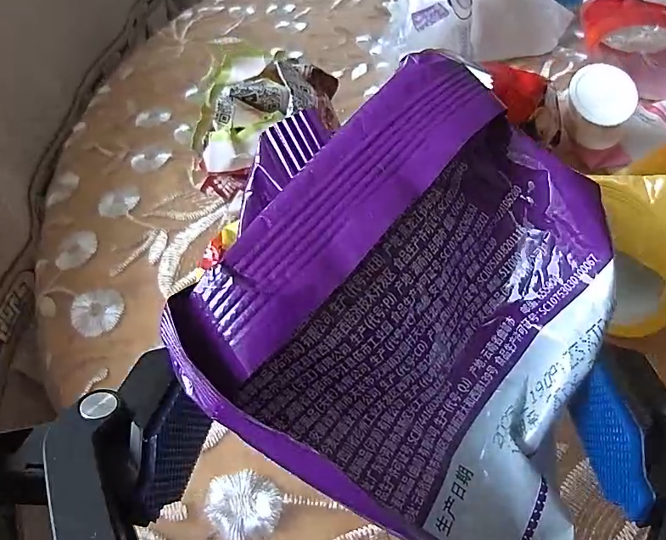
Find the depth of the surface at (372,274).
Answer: Approximately 9 centimetres
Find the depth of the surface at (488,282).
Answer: Approximately 9 centimetres
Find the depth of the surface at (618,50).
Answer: Approximately 23 centimetres
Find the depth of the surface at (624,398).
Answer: Approximately 8 centimetres
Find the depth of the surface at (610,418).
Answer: Approximately 8 centimetres
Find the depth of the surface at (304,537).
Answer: Approximately 13 centimetres
